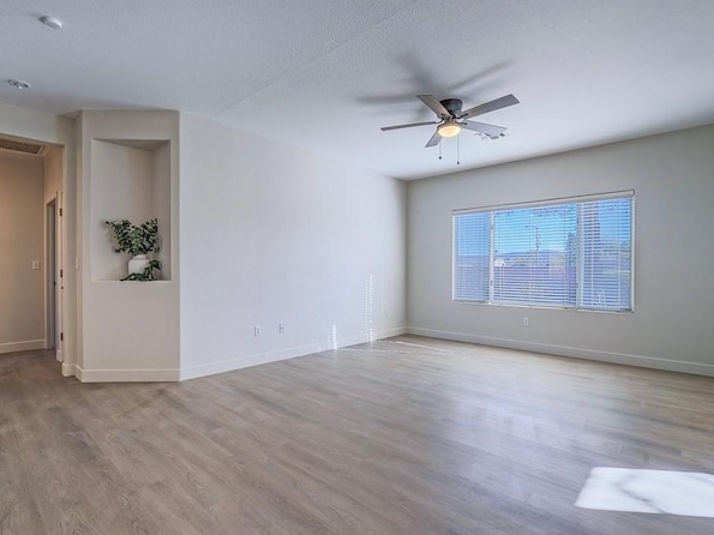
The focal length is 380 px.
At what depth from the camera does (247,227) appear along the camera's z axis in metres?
4.69

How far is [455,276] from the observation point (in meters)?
6.48

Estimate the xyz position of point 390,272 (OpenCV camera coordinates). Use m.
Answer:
(0.60, 0.10, 6.77)

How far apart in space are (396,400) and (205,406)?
1.69 metres

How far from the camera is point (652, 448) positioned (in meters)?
2.53

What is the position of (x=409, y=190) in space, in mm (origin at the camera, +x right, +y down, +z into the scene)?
(982, -1428, 7078)

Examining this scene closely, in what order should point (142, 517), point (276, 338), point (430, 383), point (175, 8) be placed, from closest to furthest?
point (142, 517) → point (175, 8) → point (430, 383) → point (276, 338)

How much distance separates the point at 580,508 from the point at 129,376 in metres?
4.14

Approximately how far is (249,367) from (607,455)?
3.64 m

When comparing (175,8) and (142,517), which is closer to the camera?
(142,517)

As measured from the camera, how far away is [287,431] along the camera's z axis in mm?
2819

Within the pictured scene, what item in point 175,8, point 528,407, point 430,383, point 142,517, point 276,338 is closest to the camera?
point 142,517

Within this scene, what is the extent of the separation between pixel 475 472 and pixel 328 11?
300cm

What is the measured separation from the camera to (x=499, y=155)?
5416mm

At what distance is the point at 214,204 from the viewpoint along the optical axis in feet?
14.4

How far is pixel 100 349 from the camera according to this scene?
13.2 feet

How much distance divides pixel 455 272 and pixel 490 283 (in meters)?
0.63

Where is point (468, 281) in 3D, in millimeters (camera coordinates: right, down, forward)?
(1859, 232, 6332)

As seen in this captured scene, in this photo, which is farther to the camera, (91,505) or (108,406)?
(108,406)

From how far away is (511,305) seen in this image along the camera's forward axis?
5.81 meters

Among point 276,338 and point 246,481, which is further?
point 276,338

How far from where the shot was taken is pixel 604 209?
198 inches

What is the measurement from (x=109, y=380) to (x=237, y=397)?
5.13 feet
